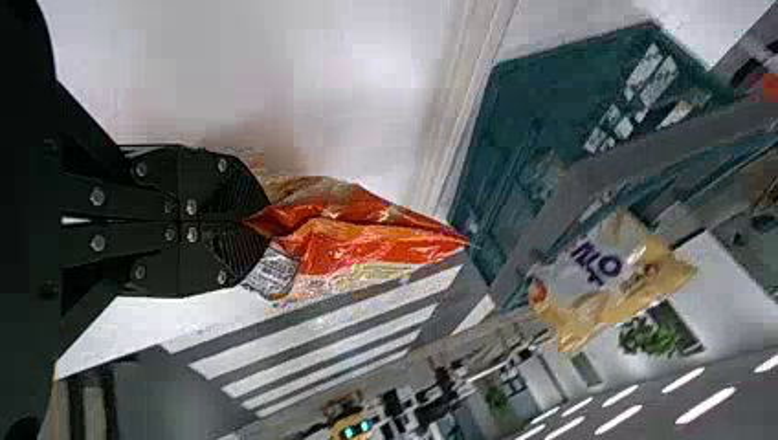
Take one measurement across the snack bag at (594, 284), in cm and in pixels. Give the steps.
Physical span ≈ 16.8 cm
Edge pixels: (541, 320), (659, 242)
Span in pixels = √((659 − 541)² + (320 − 242)²) = 141 px
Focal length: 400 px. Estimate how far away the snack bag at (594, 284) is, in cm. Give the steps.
Depth = focal length × physical span ÷ span in pixels = 400 × 16.8 ÷ 141 = 47.7 cm
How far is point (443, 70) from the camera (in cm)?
34.0
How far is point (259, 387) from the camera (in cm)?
407.4
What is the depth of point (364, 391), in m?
7.083
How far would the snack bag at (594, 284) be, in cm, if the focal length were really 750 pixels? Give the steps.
Depth = focal length × physical span ÷ span in pixels = 750 × 16.8 ÷ 141 = 89.4 cm
